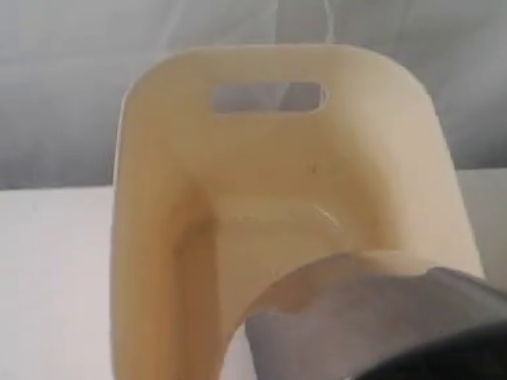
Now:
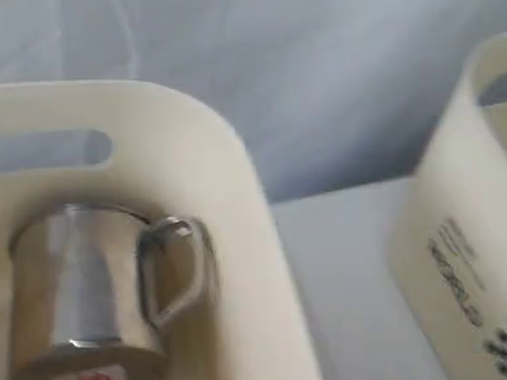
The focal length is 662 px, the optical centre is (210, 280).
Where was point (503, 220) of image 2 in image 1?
out of view
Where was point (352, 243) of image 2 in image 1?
[495, 218]
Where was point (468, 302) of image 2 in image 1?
out of view
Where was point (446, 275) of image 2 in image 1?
out of view
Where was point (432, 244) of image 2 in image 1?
out of view
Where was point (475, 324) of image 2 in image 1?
out of view
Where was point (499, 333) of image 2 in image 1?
out of view
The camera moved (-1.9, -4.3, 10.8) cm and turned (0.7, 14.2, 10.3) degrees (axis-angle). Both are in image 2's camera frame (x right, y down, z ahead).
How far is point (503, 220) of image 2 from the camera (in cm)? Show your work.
Same point in image 1: out of view, so can't triangulate
Depth by eye ≈ 31.1 cm
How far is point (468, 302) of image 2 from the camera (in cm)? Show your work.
Same point in image 1: out of view, so can't triangulate
Depth by eye ≈ 35.2 cm
